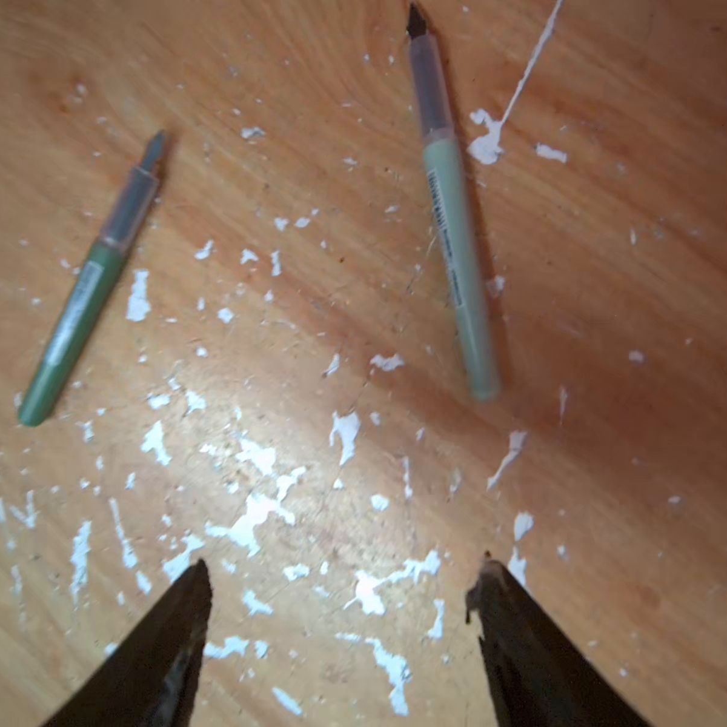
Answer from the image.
how far from the pale green pen at <440, 142> are the gripper tips right now
In m, please. Number only.
0.12
Sideways distance, fingertips to the dark green pen at <100, 268>? In m, please. Number only. Count right as positive.
-0.09
In the approach direction, what's the distance between the fingertips and the dark green pen at <100, 268>? In m, please. Number only.
0.09
